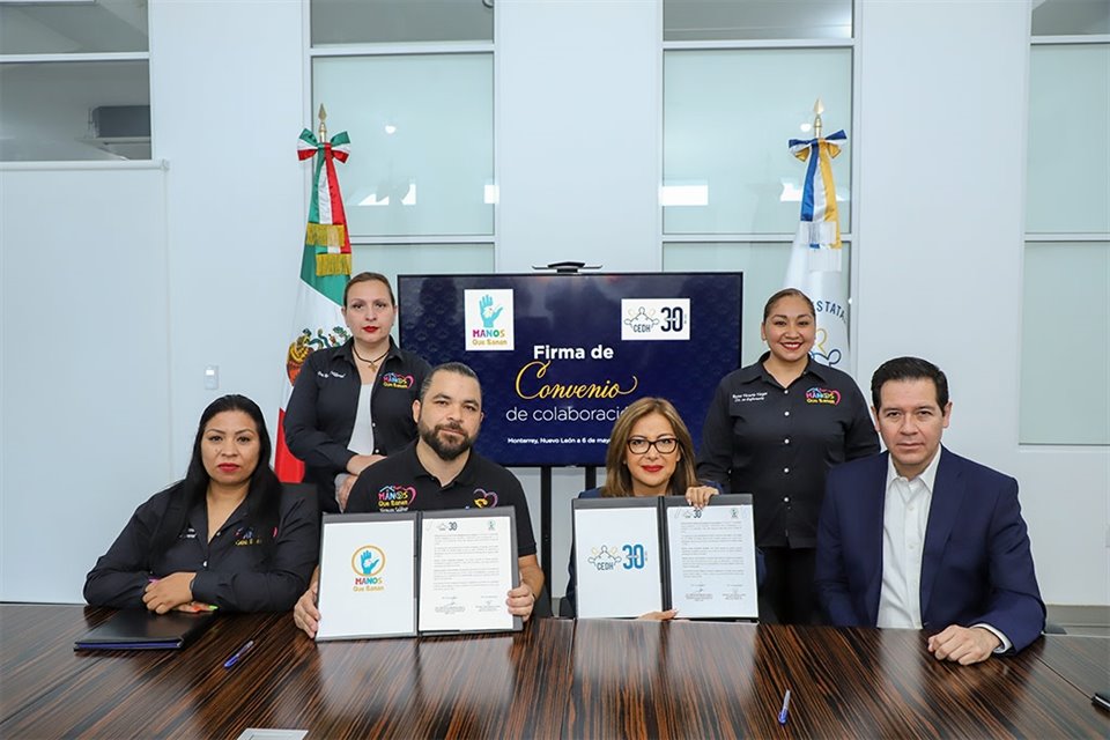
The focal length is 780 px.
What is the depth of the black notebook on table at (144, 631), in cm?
173.2
